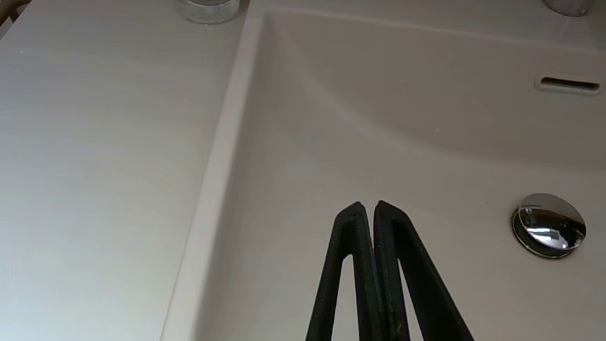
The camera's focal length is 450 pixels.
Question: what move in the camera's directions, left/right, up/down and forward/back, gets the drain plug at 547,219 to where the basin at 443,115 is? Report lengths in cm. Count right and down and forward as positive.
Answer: -9.0, -9.8, 1.6

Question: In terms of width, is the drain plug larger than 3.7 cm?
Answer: yes

